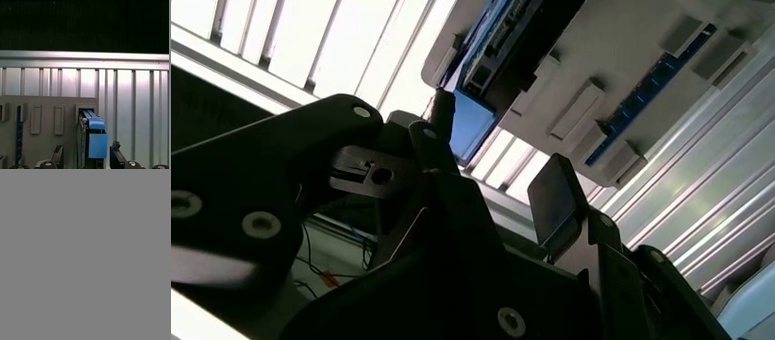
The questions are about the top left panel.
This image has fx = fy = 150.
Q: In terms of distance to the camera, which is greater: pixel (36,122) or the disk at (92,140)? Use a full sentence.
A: When pixel (36,122) and the disk at (92,140) are compared by camera distance, the farther is pixel (36,122).
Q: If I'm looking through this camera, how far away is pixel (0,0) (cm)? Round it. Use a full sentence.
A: The depth of pixel (0,0) is 110 cm.
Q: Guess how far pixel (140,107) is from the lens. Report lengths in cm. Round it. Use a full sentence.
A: In camera coordinates, pixel (140,107) has a depth of 33 cm.
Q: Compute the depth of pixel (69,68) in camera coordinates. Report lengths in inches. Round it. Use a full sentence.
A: Measured from the camera, pixel (69,68) is 13 in away.
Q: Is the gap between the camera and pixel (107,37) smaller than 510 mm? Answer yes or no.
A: no
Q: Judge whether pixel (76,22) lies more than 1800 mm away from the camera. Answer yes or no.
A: no
